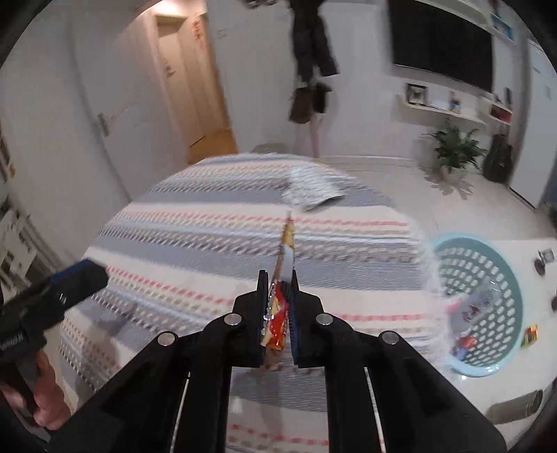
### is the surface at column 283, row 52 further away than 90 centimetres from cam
yep

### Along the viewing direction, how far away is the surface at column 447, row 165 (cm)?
128.0 centimetres

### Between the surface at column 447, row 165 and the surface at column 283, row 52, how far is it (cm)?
154.5 centimetres

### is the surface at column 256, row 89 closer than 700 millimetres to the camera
nope

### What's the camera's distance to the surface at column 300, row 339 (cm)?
7.2 centimetres

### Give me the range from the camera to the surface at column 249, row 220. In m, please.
0.295 metres

